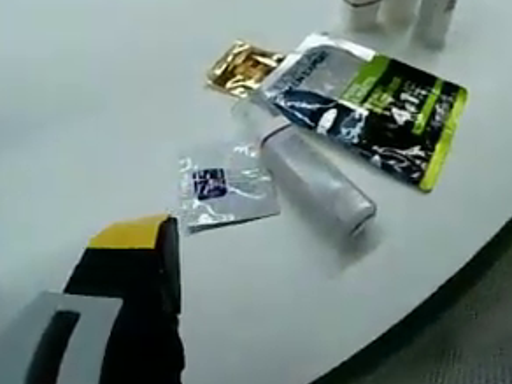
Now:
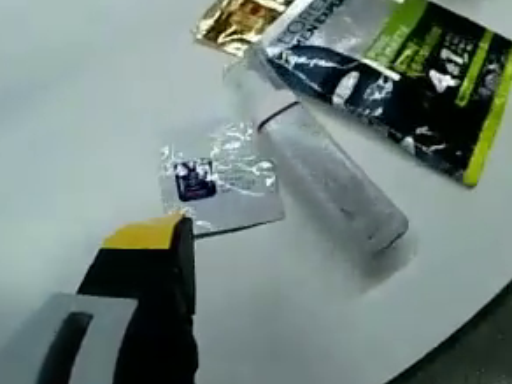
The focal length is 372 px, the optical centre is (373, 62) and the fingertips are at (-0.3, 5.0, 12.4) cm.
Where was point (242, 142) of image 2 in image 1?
[248, 158]
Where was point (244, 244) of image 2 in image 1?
[244, 234]
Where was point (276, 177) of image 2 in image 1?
[274, 183]
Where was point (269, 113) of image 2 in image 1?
[270, 131]
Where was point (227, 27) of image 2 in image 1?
[232, 76]
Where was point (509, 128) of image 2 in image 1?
[457, 150]
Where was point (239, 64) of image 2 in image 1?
[244, 100]
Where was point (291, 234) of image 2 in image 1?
[284, 225]
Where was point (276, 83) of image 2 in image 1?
[274, 112]
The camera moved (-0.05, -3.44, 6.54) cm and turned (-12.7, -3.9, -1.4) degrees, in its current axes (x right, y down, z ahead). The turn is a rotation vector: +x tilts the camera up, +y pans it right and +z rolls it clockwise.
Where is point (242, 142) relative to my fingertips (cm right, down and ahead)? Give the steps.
Match in image 1: (248, 158)
Lens distortion: small
Corrected for the turn = (248, 158) rotated by (12.7, 3.9, 1.4) degrees = (278, 70)
Parallax in y = 70 - 142 = -72 px
Pixels from centre = 70 - 62 = 8 px
Depth = (focal length * move down - pixels from centre * move ahead) / parallax = (372 * (-3.44) - 8 * 6.54) / (-72) = (-1279.68 - 52.32) / (-72) = -1332 / (-72) = 18.5 cm
Right of the camera ≈ -6.9 cm
Down from the camera ≈ 4.3 cm
Offset = (right, down, depth) - fingertips = (-6.9, 4.3, 18.5) - (-0.3, 5.0, 12.4) = (-6.6, -0.7, 6.1) cm
Between the fingers? no
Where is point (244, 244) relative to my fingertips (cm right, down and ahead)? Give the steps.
Match in image 1: (244, 234)
Lens distortion: large, but it has little effect on this depth
Corrected for the turn = (244, 234) rotated by (12.7, 3.9, 1.4) degrees = (277, 137)
Parallax in y = 137 - 244 = -107 px
Pixels from centre = 137 - 62 = 75 px
Depth = (focal length * move down - pixels from centre * move ahead) / parallax = (372 * (-3.44) - 75 * 6.54) / (-107) = (-1279.68 - 490.5) / (-107) = -1770.18 / (-107) = 16.5 cm
Right of the camera ≈ -6.6 cm
Down from the camera ≈ 9.3 cm
Offset = (right, down, depth) - fingertips = (-6.6, 9.3, 16.5) - (-0.3, 5.0, 12.4) = (-6.3, 4.3, 4.1) cm
Between the fingers? no
